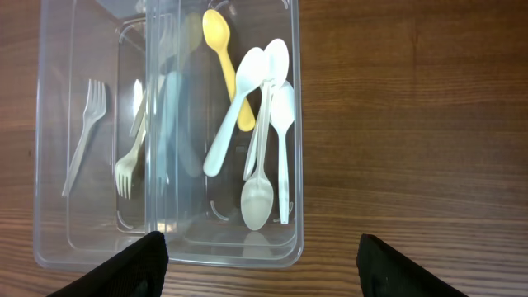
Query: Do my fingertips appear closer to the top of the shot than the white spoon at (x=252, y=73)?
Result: No.
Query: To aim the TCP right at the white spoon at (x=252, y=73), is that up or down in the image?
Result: Up, in the camera frame.
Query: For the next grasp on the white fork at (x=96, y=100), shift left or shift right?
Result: Should be left.
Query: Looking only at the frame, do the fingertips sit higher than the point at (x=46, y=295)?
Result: Yes.
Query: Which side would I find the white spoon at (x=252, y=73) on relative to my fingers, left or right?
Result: Easy: left.
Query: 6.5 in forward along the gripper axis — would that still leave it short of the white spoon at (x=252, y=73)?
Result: yes
